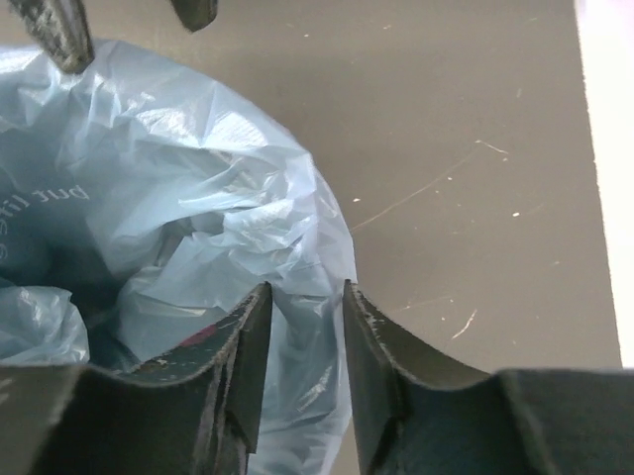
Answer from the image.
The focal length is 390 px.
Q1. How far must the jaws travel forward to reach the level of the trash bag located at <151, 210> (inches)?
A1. Roughly 2.3 in

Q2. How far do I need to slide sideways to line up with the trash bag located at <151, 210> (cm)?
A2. Left: 8.0 cm

